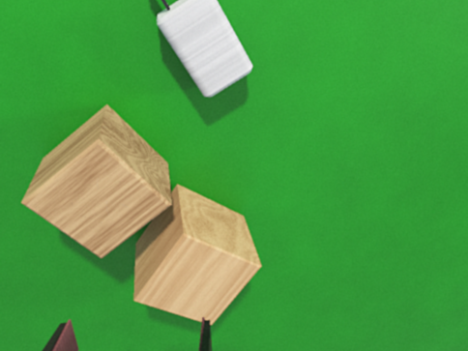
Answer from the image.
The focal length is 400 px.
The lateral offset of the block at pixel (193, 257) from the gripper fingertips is 0.4 in right.
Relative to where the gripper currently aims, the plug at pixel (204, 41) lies 0.8 in right and 3.3 in up.
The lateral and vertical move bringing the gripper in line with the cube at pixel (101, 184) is 1.1 in left and 1.1 in up.
